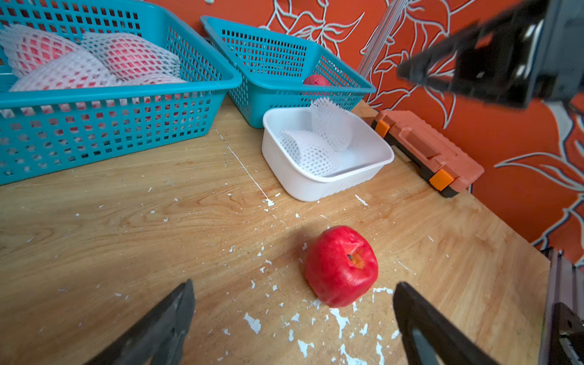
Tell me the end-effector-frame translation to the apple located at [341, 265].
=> 0.043 metres right, 0.070 metres down, 0.075 metres forward
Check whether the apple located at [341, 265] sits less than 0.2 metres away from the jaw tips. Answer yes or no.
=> yes
